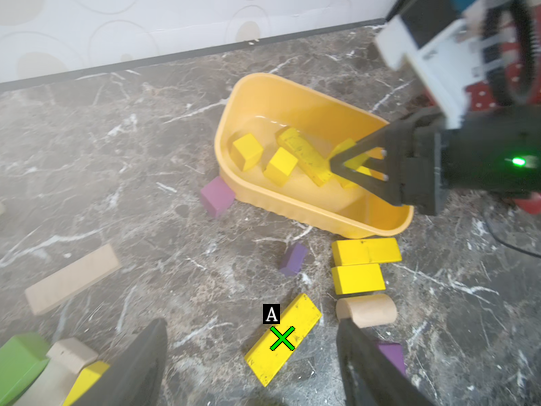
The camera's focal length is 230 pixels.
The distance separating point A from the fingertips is 16.8 cm.
